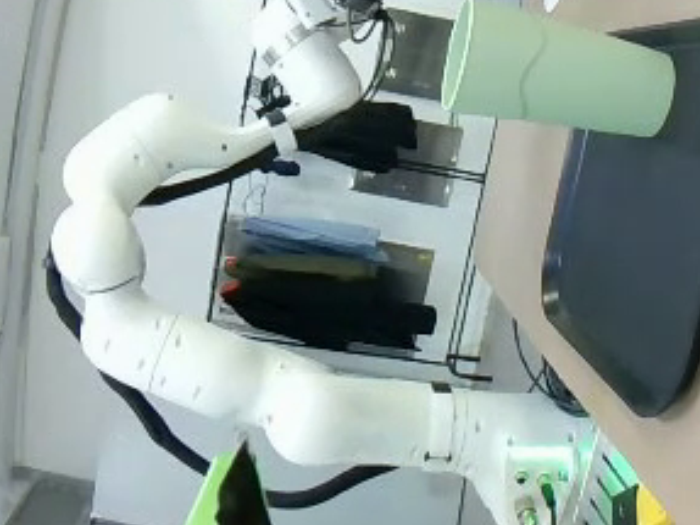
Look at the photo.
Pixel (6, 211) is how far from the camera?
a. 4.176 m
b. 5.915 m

a.

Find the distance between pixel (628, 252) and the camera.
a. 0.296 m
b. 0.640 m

b.

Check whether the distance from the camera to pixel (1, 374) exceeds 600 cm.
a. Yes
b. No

b.

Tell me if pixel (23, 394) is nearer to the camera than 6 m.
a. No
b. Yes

b.

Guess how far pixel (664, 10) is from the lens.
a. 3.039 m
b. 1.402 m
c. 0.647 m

c.

